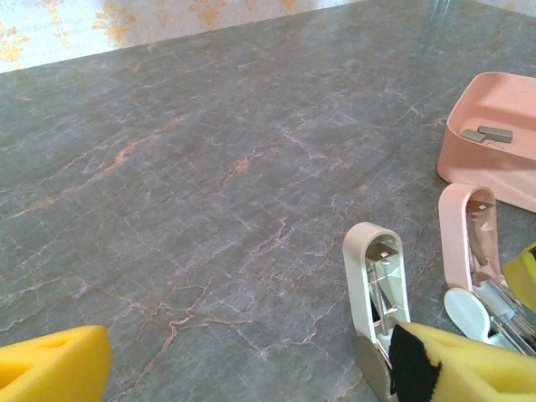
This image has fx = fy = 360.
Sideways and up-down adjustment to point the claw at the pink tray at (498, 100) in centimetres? 23.2 to the right, 2.3 up
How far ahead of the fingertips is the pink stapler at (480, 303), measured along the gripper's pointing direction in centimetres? 7.4
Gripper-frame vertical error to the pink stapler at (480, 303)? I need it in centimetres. 4.8 down
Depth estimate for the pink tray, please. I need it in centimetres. 32.6
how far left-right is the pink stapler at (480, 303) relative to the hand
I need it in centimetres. 11.9 to the right
